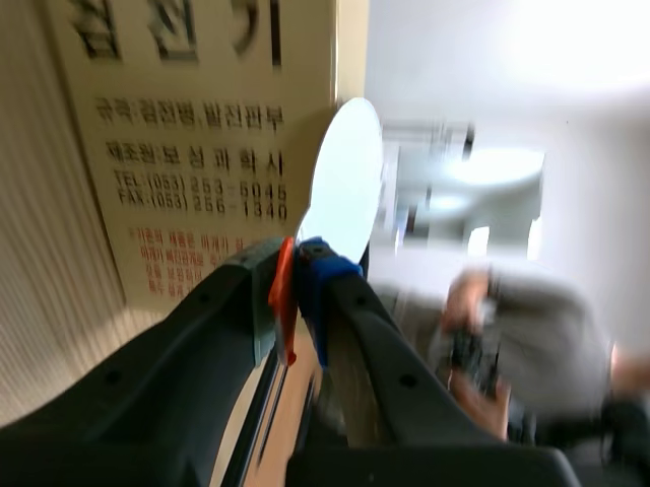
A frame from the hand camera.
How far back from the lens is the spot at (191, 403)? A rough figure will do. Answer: 7 centimeters
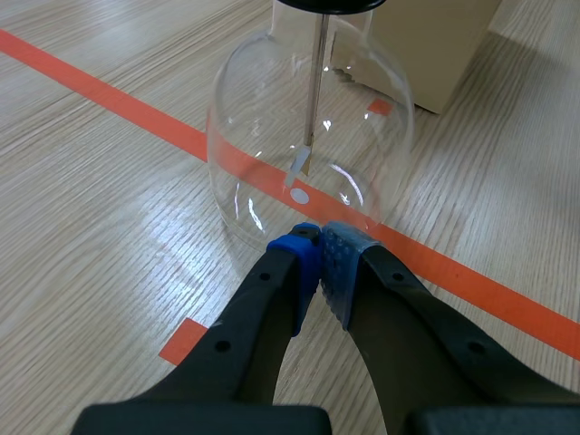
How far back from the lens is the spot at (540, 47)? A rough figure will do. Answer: 35 centimeters
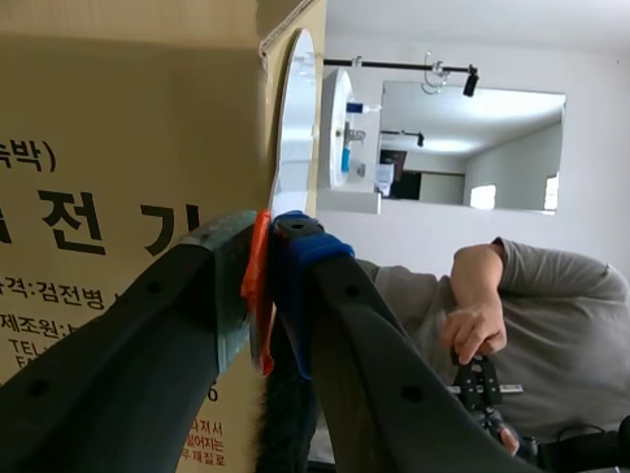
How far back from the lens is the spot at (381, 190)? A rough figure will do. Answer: 260 centimeters
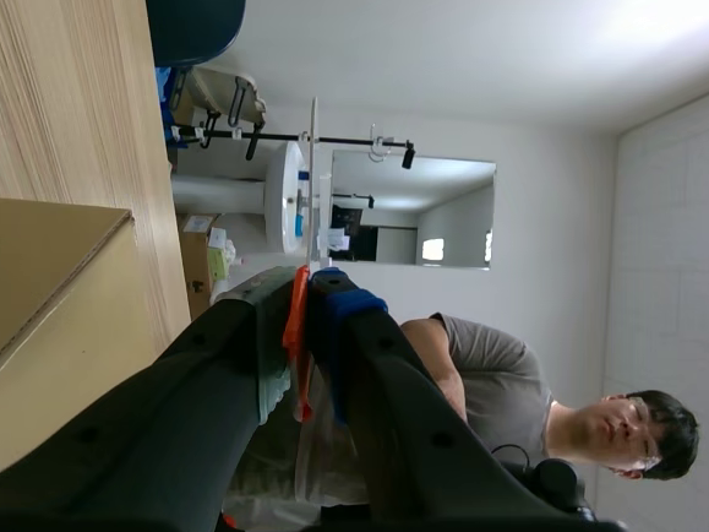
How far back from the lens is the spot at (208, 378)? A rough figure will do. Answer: 8 centimeters
